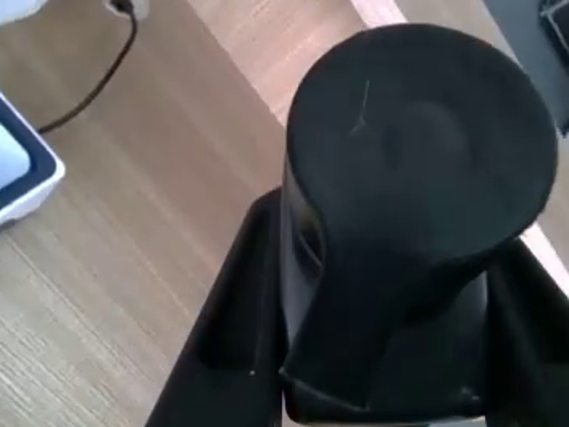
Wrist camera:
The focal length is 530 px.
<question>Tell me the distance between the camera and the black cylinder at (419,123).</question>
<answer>The image puts the black cylinder at (419,123) at a depth of 6.3 centimeters.</answer>
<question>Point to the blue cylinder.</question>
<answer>The camera can't see the blue cylinder from here.</answer>
